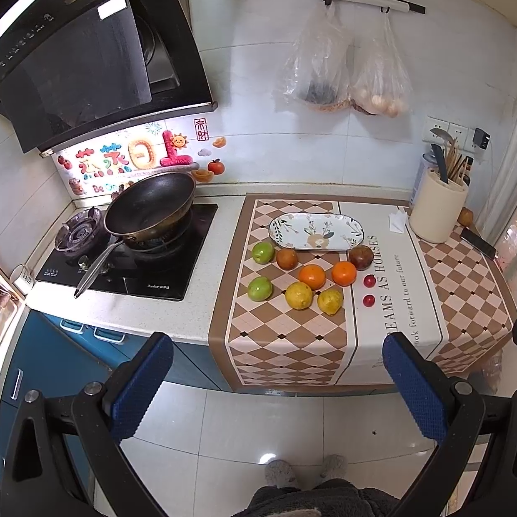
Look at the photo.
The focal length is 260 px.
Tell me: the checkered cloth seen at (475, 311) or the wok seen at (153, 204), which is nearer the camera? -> The checkered cloth
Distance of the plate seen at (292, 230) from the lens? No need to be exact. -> Around 77 cm
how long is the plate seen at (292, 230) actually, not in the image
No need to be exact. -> Around 28 cm
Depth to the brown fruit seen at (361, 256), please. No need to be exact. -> Around 63 cm
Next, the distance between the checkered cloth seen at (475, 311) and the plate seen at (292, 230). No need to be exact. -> Around 60 cm
